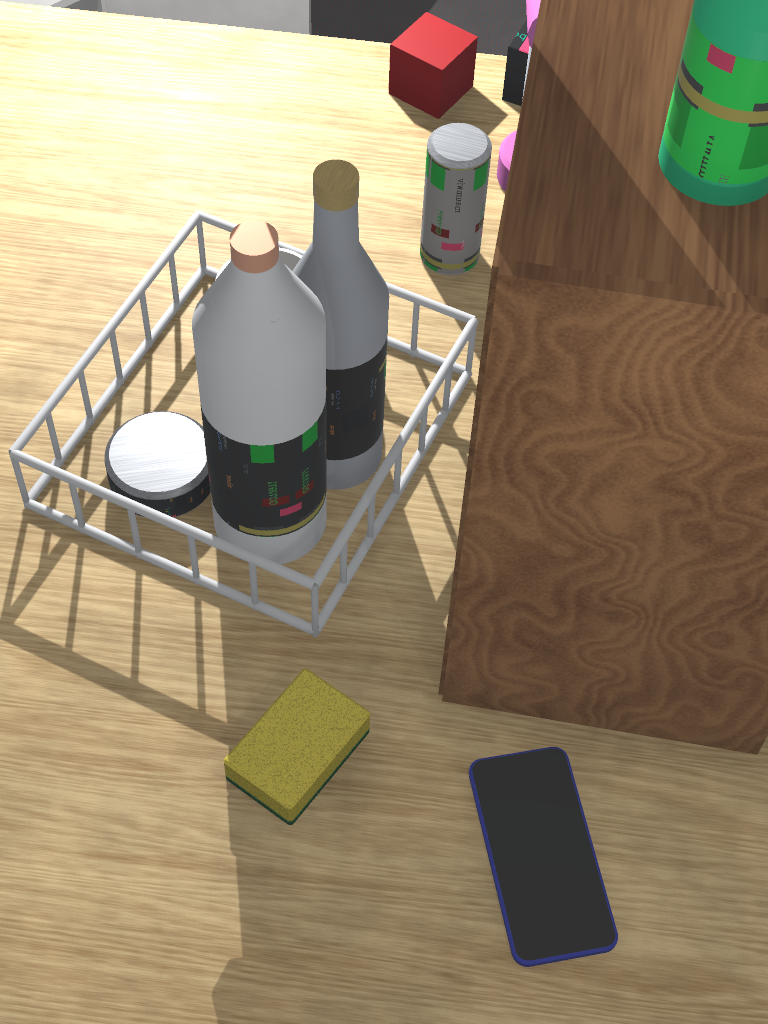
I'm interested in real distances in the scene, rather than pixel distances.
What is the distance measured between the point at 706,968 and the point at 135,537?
0.509 metres

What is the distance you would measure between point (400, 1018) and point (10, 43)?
1012 millimetres

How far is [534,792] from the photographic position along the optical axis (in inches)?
42.49

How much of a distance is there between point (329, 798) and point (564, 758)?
0.168 meters

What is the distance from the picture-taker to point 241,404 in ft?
3.355

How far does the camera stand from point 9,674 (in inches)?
44.41

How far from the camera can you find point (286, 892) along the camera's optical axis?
104.2 cm

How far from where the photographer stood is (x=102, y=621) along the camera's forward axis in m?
1.155

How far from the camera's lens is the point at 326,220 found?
3.329ft

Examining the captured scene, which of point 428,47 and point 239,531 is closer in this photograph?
point 239,531

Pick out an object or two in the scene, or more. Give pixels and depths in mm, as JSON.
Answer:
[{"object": "phone", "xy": [542, 857], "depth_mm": 1053}, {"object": "sponge", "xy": [297, 746], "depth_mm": 1069}]

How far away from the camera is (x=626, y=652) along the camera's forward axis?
1.023 m

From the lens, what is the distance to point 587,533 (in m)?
0.918

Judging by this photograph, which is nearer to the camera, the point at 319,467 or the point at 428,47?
the point at 319,467

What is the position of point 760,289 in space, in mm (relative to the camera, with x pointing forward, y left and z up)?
(750, -183, 108)

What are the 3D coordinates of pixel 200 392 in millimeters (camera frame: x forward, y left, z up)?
(1057, 125, 82)

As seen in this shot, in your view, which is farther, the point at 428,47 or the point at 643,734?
the point at 428,47

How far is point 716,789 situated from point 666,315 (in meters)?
0.458
